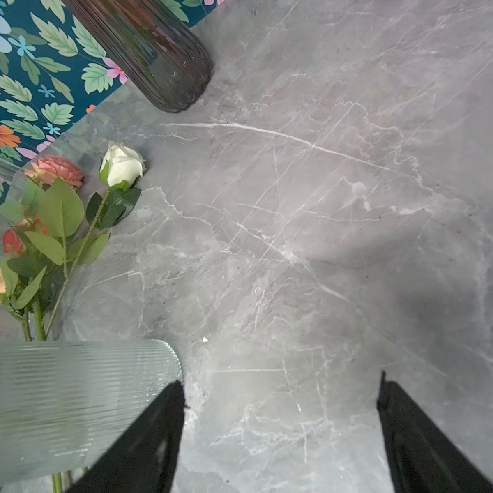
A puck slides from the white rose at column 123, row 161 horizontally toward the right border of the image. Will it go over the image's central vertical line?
yes
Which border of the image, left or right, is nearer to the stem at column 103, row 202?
left
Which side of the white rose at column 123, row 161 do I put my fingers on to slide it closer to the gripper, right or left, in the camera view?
left
